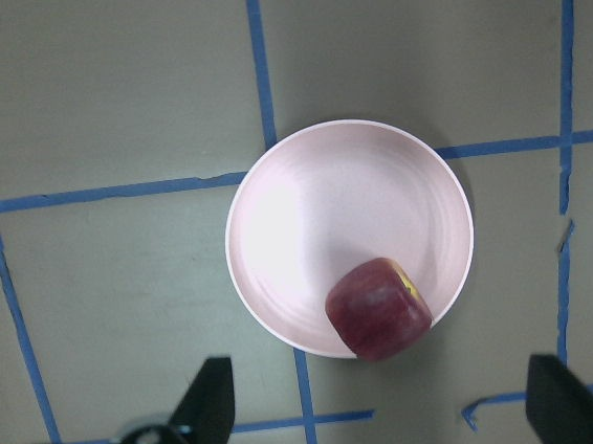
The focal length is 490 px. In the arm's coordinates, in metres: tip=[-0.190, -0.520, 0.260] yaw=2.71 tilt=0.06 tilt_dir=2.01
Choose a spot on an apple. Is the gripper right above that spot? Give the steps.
Apple: at (377, 309)
Spot straight below the gripper: (350, 221)
Offset right in the image: about 0.017 m
Offset up in the image: about -0.051 m
Image right, in the arm's axes = (cos(yaw), sin(yaw)) = (cos(2.71), sin(2.71)) = (-0.908, 0.418)
Image up, in the arm's axes = (-sin(yaw), cos(yaw)) = (-0.418, -0.908)
Move = offset right * image right + offset up * image up = 0.017 * (-0.908, 0.418) + (-0.051) * (-0.418, -0.908) = (0.006, 0.053) m
New position = tip + move = (-0.190, -0.520) + (0.006, 0.053) = (-0.184, -0.467) m
Distance to move = sqrt(0.006^2 + 0.053^2) = 0.053 m
Lined up (within 0.02 m)? 0.053 >= 0.02, so no
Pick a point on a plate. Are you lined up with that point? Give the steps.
Plate: at (313, 230)
Spot straight below the gripper: (350, 221)
Offset right in the image: about -0.030 m
Offset up in the image: about -0.007 m
Image right, in the arm's axes = (cos(yaw), sin(yaw)) = (cos(2.71), sin(2.71)) = (-0.908, 0.418)
Image up, in the arm's axes = (-sin(yaw), cos(yaw)) = (-0.418, -0.908)
Move = offset right * image right + offset up * image up = -0.030 * (-0.908, 0.418) + (-0.007) * (-0.418, -0.908) = (0.030, -0.006) m
New position = tip + move = (-0.190, -0.520) + (0.030, -0.006) = (-0.160, -0.526) m
Distance to move = sqrt(0.030^2 + (-0.006)^2) = 0.031 m
Lined up (within 0.02 m)? 0.031 >= 0.02, so no
